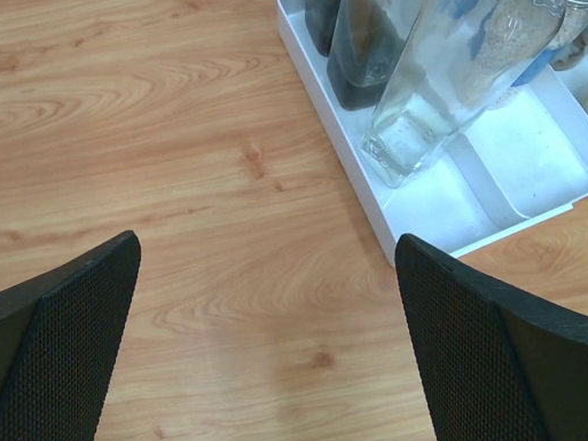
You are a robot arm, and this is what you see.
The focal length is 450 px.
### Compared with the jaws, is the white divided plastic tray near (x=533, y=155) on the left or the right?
right

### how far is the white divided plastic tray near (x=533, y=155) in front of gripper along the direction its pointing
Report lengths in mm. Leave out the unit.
187

